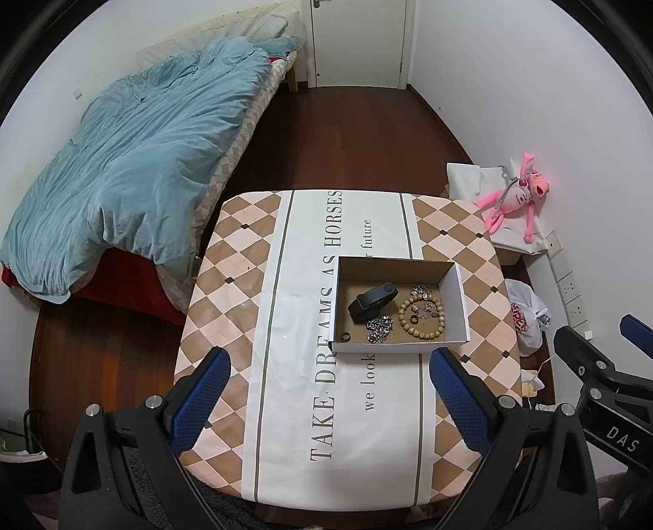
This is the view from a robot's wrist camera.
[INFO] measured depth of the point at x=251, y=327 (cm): 36.7
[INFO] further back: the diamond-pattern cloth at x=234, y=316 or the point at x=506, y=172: point at x=506, y=172
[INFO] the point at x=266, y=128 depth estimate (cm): 146.2
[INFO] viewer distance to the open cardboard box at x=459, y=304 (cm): 30.8
